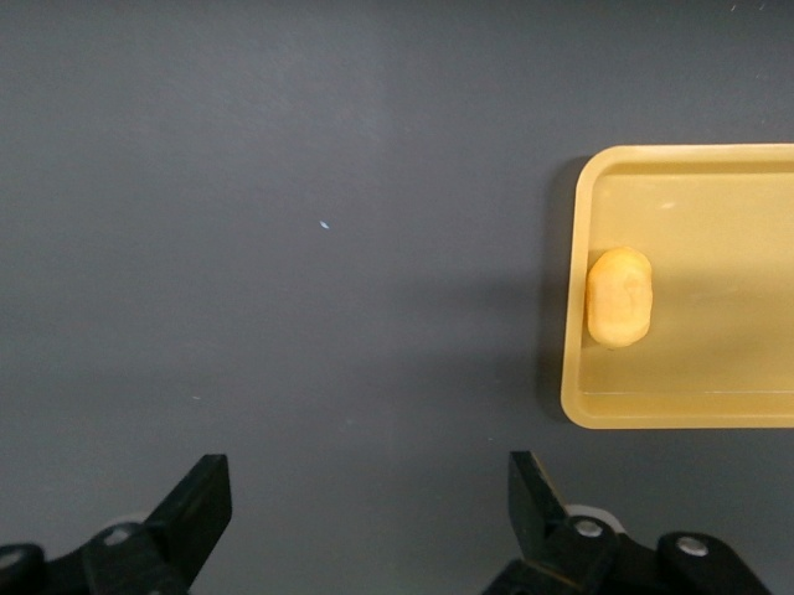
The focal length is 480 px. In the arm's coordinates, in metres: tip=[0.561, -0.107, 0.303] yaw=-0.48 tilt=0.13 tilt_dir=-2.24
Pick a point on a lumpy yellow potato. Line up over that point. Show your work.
Lumpy yellow potato: at (618, 296)
Going straight down, the gripper lands at: (397, 298)
Error right in the picture ≈ 0.190 m
Error up in the picture ≈ 0.010 m
Picture right, in the arm's axes = (cos(yaw), sin(yaw)) = (cos(-0.48), sin(-0.48)) = (0.887, -0.462)
Picture up, in the arm's axes = (-sin(yaw), cos(yaw)) = (0.462, 0.887)
Move = error right × picture right + error up × picture up = 0.190 × (0.887, -0.462) + 0.010 × (0.462, 0.887) = (0.173, -0.079) m
New position = tip + move = (0.561, -0.107) + (0.173, -0.079) = (0.734, -0.186) m
Length of the move = √(0.173² + (-0.079)²) = 0.190 m
Lined up before the move (within 0.02 m)? 0.190 ≥ 0.02, so no
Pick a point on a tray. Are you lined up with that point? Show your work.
Tray: at (707, 210)
Going straight down, the gripper lands at: (397, 298)
Error right in the picture ≈ 0.283 m
Error up in the picture ≈ 0.080 m
Picture right, in the arm's axes = (cos(yaw), sin(yaw)) = (cos(-0.48), sin(-0.48)) = (0.887, -0.462)
Picture up, in the arm's axes = (-sin(yaw), cos(yaw)) = (0.462, 0.887)
Move = error right × picture right + error up × picture up = 0.283 × (0.887, -0.462) + 0.080 × (0.462, 0.887) = (0.288, -0.060) m
New position = tip + move = (0.561, -0.107) + (0.288, -0.060) = (0.849, -0.167) m
Length of the move = √(0.288² + (-0.060)²) = 0.294 m
Lined up (within 0.02 m)? 0.294 ≥ 0.02, so no
